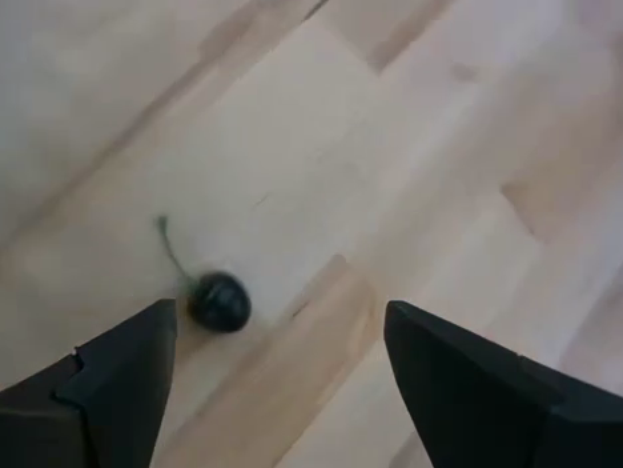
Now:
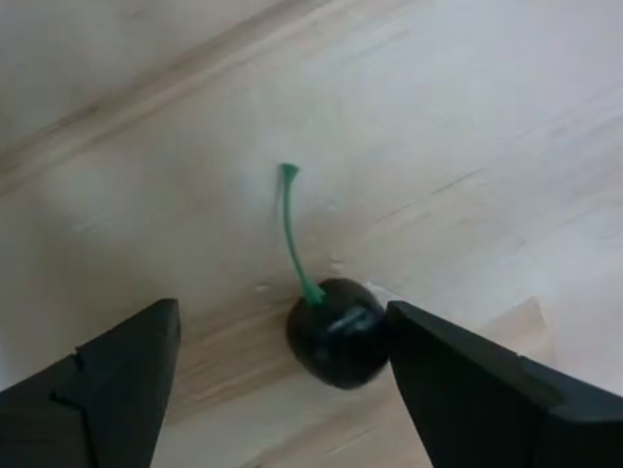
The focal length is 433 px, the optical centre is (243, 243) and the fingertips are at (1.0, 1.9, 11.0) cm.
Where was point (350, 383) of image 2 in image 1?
[234, 328]
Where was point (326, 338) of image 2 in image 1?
[206, 304]
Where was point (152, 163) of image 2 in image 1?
[79, 235]
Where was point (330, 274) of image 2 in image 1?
[207, 271]
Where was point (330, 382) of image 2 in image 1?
[218, 330]
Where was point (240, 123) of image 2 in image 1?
[125, 197]
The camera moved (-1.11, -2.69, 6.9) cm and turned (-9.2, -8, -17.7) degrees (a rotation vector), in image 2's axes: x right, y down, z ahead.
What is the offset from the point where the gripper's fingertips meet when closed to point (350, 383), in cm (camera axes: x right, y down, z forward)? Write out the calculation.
Match in image 1: (234, 328)
Lens distortion: small
Corrected for the turn = (234, 328) rotated by (9.2, 8, 17.7) degrees = (279, 261)
Disparity in y = 261 - 383 = -122 px
Pixels from centre = 261 - 243 = 18 px
Depth = (focal length × move down - pixels from centre × move ahead) / disparity = (433 × (-2.69) - 18 × 6.9) / (-122) = (-1164.77 - 124.2) / (-122) = -1288.97 / (-122) = 10.6 cm
Right of the camera = (x - centre x) × depth / focal length = (350 - 243) × 10.6 / 433 = 2.6 cm
Down from the camera = (y - centre y) × depth / focal length = (383 - 243) × 10.6 / 433 = 3.4 cm
From the fingertips = (right, down, depth) - fingertips = (2.6, 3.4, 10.6) - (1.0, 1.9, 11.0) = (1.6, 1.5, -0.4) cm
Between the fingers? maybe
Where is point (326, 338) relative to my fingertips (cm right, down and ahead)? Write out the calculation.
Match in image 1: (206, 304)
Lens distortion: small
Corrected for the turn = (206, 304) rotated by (9.2, 8, 17.7) degrees = (260, 230)
Disparity in y = 230 - 338 = -108 px
Pixels from centre = 230 - 243 = -13 px
Depth = (focal length × move down - pixels from centre × move ahead) / disparity = (433 × (-2.69) - (-13) × 6.9) / (-108) = (-1164.77 - (-89.7)) / (-108) = -1075.07 / (-108) = 10.0 cm
Right of the camera = (x - centre x) × depth / focal length = (326 - 243) × 10.0 / 433 = 1.9 cm
Down from the camera = (y - centre y) × depth / focal length = (338 - 243) × 10.0 / 433 = 2.2 cm
From the fingertips = (right, down, depth) - fingertips = (1.9, 2.2, 10.0) - (1.0, 1.9, 11.0) = (0.9, 0.3, -1.0) cm
Between the fingers? yes
